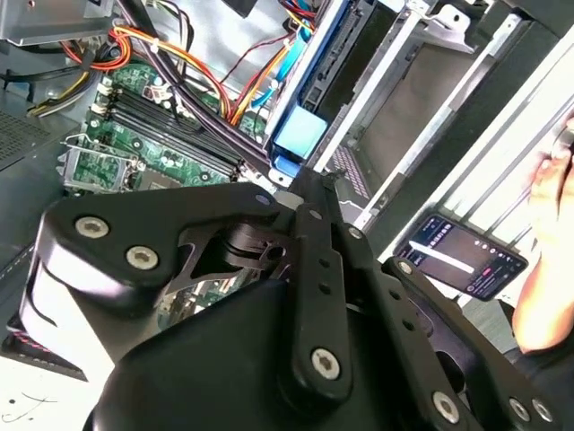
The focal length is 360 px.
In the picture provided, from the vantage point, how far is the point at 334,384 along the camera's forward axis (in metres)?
0.061

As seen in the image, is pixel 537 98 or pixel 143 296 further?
pixel 537 98

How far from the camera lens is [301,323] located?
7.0cm

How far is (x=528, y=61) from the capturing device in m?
0.177

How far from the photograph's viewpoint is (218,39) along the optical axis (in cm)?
32.8

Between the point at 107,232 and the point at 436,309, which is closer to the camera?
the point at 107,232

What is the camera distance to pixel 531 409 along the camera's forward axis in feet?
0.265

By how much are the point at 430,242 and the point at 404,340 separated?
37.8 cm

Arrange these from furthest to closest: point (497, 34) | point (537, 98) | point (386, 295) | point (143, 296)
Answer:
point (537, 98), point (497, 34), point (386, 295), point (143, 296)

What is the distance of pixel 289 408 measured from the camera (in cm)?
6.1

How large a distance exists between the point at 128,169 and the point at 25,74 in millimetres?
125

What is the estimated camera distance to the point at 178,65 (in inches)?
10.85

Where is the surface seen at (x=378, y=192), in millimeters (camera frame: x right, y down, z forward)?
(58, -13, 221)

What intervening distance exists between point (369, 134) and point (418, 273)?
0.254 meters

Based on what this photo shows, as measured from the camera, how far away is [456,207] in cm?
41.7

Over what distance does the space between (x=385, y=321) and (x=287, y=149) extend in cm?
15.0

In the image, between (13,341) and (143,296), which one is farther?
(13,341)

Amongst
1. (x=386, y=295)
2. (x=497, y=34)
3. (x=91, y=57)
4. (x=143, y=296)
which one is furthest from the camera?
(x=91, y=57)

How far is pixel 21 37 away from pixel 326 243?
8.41 inches

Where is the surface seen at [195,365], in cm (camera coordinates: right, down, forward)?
(-1.5, 2.6, 6.0)

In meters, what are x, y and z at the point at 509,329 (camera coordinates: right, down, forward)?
(1.074, 0.555, 1.685)

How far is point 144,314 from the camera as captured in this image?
7.2 centimetres

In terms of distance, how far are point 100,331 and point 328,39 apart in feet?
0.607
